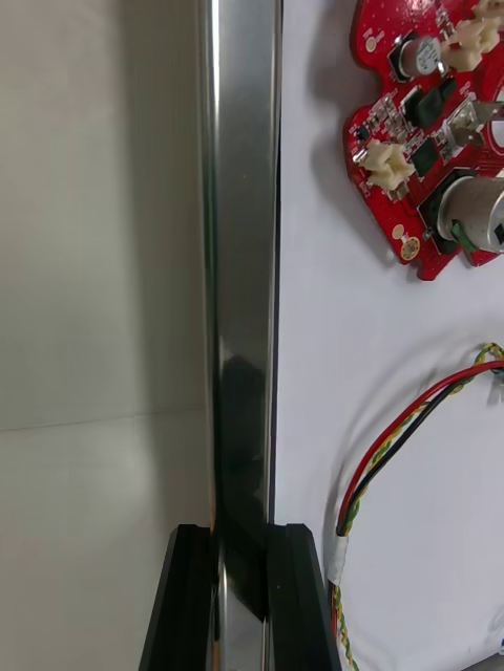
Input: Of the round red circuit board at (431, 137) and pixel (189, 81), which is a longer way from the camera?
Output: round red circuit board at (431, 137)
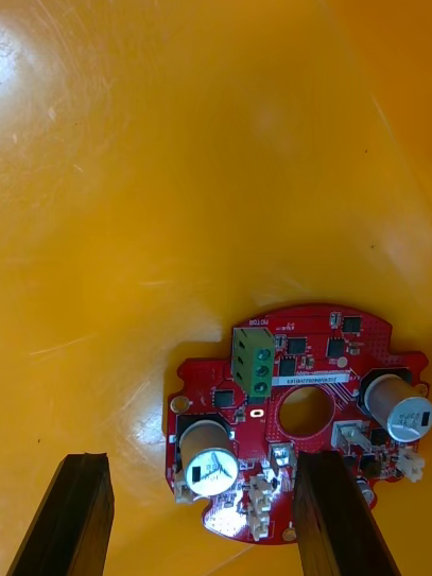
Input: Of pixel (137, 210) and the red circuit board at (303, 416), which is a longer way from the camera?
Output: red circuit board at (303, 416)
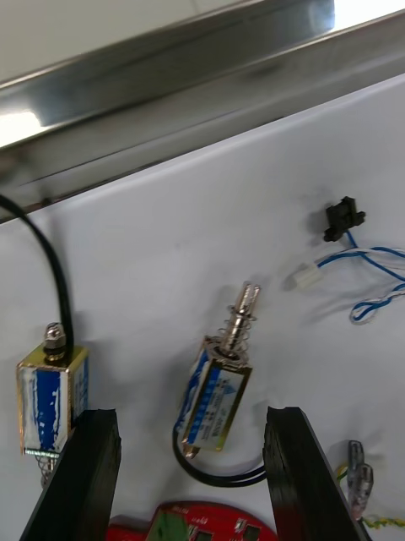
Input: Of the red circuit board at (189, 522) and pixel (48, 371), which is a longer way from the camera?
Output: red circuit board at (189, 522)
